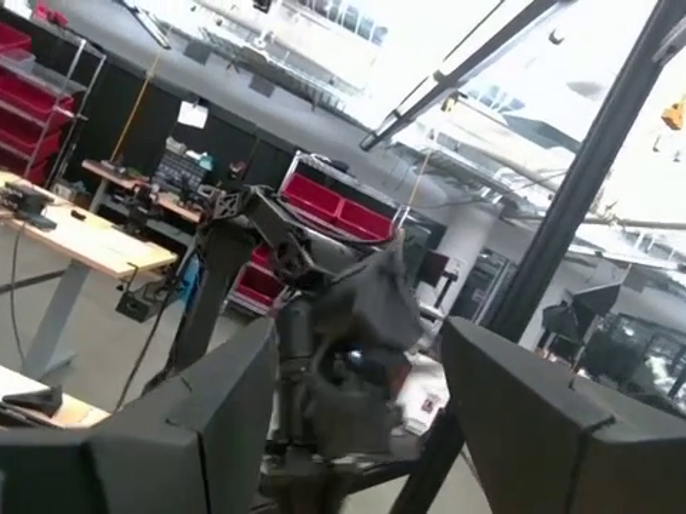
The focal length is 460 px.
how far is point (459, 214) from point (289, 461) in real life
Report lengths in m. 4.776 metres.
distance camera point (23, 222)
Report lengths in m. 1.681 metres.
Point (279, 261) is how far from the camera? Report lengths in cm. 42.3 centimetres.
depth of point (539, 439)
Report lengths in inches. 2.7 inches.
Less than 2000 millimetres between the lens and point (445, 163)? No.
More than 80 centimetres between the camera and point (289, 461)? No.
